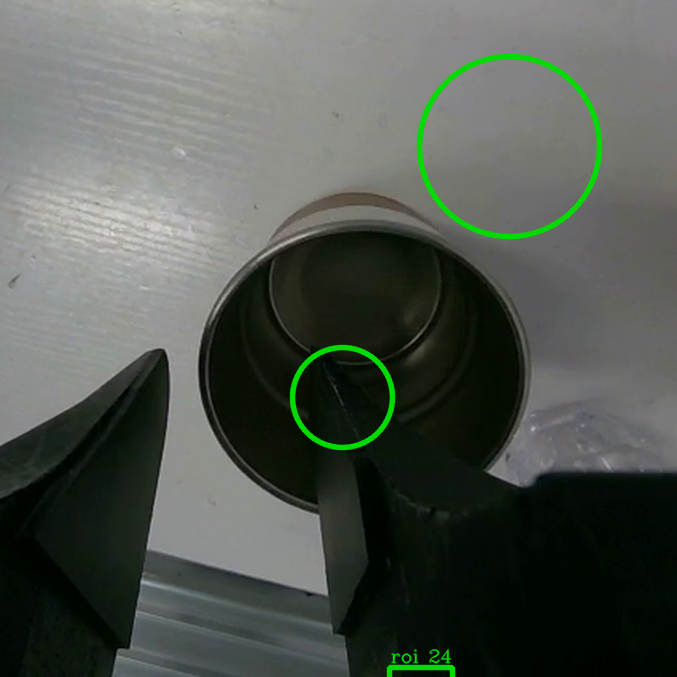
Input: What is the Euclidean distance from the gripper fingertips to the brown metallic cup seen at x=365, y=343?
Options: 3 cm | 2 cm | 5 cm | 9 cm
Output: 9 cm
